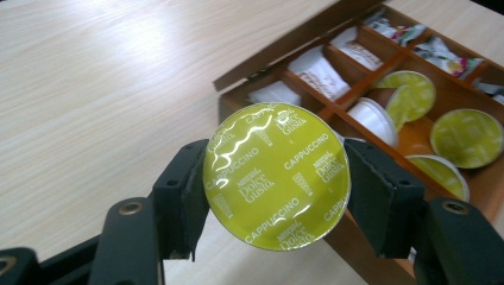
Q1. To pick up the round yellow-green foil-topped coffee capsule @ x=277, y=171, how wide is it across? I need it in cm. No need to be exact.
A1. 5

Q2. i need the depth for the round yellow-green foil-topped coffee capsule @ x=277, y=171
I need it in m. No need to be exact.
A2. 0.08

